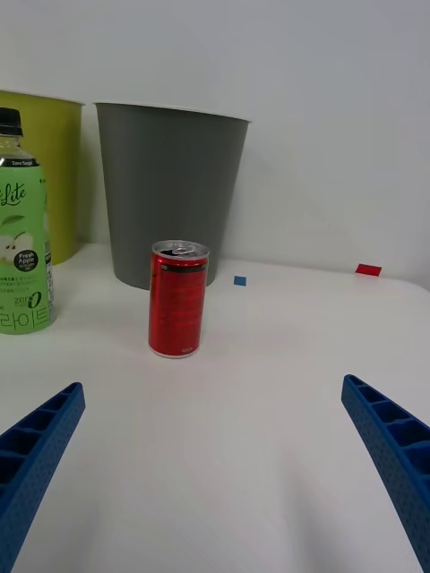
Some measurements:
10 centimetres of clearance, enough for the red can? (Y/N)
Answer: Y
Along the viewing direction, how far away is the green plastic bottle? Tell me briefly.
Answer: Somewhere near 31.6 centimetres.
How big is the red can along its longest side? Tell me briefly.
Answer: 11.4 centimetres or so.
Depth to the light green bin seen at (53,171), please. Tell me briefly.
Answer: Its depth is about 47.4 centimetres.
